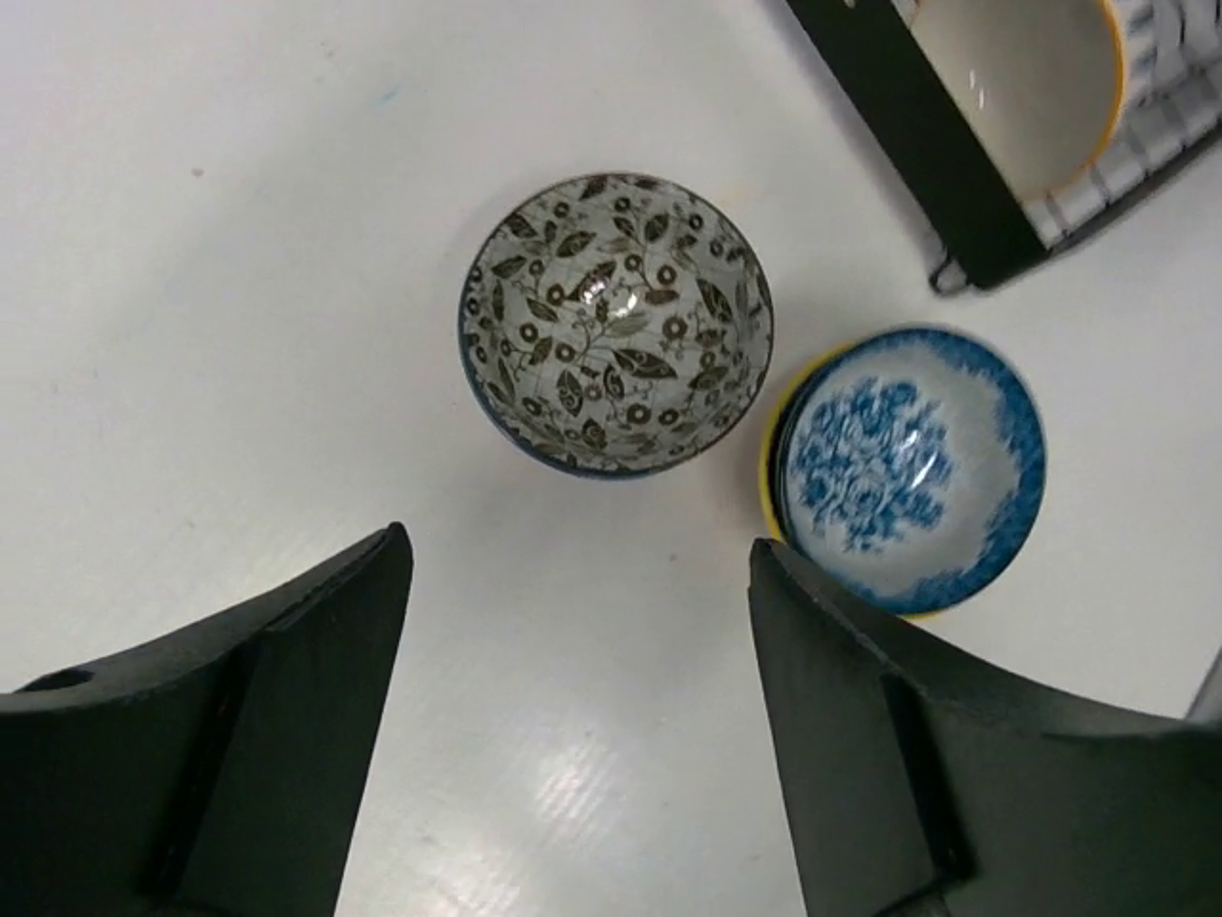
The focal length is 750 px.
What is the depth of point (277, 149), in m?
0.331
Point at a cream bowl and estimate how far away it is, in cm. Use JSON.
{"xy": [1012, 88], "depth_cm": 35.4}
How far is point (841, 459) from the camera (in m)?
0.348
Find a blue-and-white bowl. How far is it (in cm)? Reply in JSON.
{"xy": [913, 467], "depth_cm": 35.0}
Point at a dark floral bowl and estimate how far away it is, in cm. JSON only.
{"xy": [615, 325], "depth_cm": 32.9}
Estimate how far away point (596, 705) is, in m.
0.334
